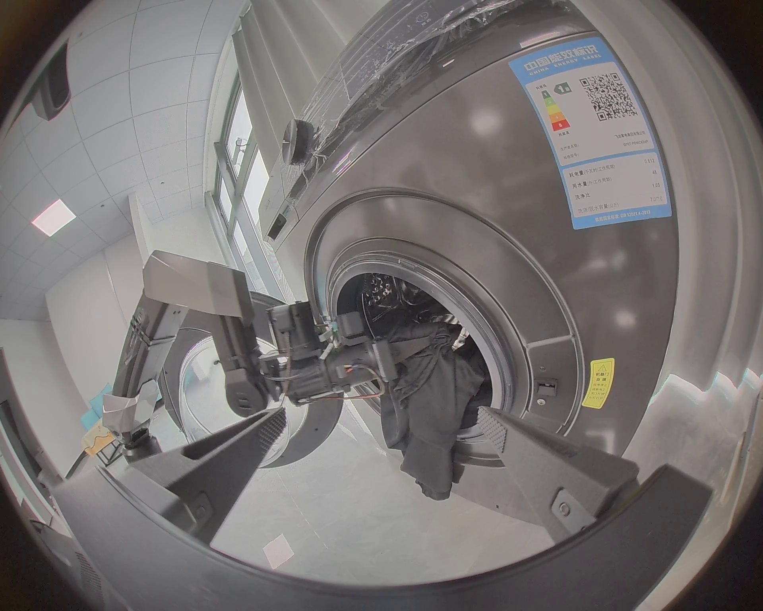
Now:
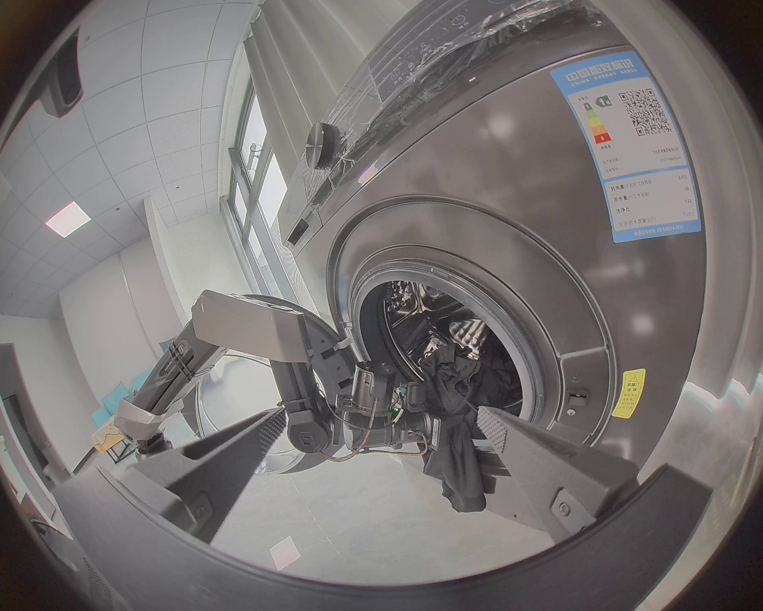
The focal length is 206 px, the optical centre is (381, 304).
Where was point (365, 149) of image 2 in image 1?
[335, 145]
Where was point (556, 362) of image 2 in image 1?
[522, 352]
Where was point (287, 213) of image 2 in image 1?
[266, 208]
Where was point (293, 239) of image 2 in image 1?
[273, 234]
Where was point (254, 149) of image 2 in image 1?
[239, 144]
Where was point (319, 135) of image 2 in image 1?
[293, 132]
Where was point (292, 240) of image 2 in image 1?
[272, 235]
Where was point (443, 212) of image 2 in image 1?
[408, 204]
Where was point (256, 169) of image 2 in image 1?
[241, 164]
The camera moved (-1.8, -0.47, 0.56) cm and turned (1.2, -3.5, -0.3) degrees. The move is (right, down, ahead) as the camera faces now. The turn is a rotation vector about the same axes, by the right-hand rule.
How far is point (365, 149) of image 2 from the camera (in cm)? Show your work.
In image 1: (335, 145)
Lens distortion: too large to triangulate
Depth ≈ 17.0 cm
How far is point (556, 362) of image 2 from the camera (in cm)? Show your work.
In image 1: (522, 352)
Lens distortion: too large to triangulate
Depth ≈ 13.9 cm
